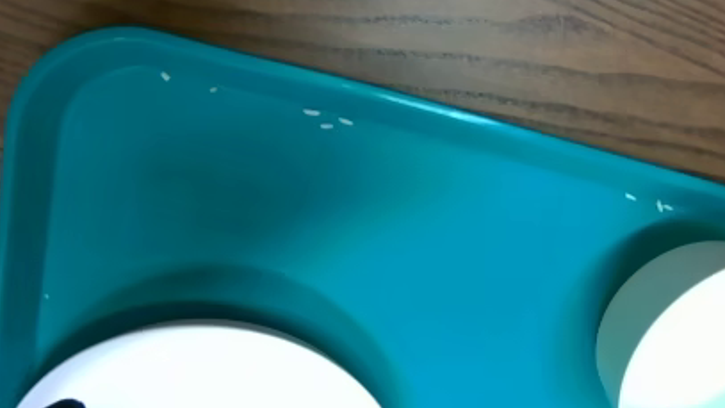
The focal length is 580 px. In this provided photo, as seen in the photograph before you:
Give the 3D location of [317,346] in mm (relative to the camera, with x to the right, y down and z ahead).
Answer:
(-21, 67, 271)

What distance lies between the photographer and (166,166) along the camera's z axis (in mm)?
239

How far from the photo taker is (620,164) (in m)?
0.251

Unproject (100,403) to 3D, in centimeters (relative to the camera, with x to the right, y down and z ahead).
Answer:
(-12.1, 9.2, 26.4)

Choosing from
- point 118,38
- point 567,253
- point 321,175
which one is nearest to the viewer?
point 118,38

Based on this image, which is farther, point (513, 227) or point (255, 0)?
point (513, 227)

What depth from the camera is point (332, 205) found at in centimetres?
25.1

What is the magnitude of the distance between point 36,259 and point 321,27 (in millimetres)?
154

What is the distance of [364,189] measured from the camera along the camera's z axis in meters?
0.250

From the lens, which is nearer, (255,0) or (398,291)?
(255,0)

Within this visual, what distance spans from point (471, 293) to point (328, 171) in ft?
0.291

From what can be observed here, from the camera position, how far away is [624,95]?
0.247 m

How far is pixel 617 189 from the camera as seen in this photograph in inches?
10.16

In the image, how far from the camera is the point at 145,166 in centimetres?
23.9

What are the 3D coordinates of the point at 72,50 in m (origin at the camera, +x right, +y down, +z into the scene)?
(-0.106, -0.056, 0.215)

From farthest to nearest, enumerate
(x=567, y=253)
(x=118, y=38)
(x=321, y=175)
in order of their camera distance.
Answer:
1. (x=567, y=253)
2. (x=321, y=175)
3. (x=118, y=38)

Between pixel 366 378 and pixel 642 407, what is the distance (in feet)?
0.415

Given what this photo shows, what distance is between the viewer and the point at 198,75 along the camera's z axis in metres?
0.229

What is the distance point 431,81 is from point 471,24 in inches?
1.06

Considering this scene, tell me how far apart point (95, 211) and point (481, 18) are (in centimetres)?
17.7

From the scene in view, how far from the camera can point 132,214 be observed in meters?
0.244

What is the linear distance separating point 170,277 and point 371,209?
3.67 inches
